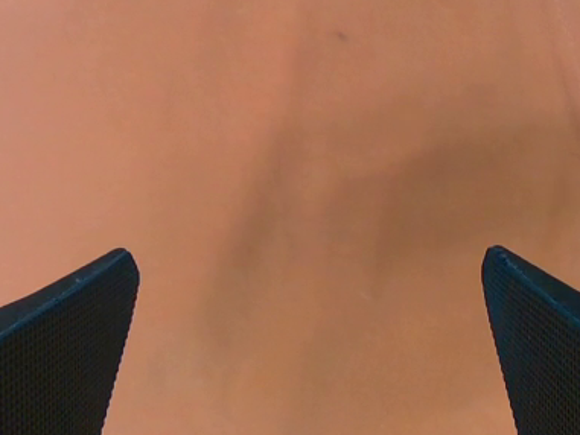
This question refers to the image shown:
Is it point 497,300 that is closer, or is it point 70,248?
point 497,300

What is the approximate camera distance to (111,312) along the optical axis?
13.7 cm

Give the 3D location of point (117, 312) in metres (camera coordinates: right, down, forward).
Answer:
(-0.039, 0.022, 0.142)

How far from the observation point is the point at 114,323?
0.140 meters

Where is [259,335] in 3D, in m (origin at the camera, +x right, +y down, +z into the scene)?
(-0.013, 0.051, 0.263)

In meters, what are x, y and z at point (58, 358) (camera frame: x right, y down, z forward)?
(-0.042, 0.025, 0.112)

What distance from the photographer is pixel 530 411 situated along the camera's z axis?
114mm

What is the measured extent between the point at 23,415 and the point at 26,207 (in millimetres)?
206

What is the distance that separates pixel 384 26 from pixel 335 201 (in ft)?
0.229

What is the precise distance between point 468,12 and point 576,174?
0.229 feet

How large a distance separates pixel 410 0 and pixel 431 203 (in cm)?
7.6

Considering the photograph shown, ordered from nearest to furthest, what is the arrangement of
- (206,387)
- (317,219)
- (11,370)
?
(11,370) < (317,219) < (206,387)

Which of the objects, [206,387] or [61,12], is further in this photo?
[206,387]

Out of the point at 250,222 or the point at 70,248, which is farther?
the point at 70,248

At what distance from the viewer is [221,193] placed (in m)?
0.253

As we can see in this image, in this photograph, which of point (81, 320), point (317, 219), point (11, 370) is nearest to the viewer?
point (11, 370)

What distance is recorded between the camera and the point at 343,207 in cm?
23.8

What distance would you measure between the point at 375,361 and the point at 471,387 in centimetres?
4.0

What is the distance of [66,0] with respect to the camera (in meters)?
0.255

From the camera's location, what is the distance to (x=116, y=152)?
26.5cm

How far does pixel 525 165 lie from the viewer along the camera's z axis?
0.212 metres

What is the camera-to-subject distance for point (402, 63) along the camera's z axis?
0.217 meters

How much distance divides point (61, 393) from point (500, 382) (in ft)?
0.579
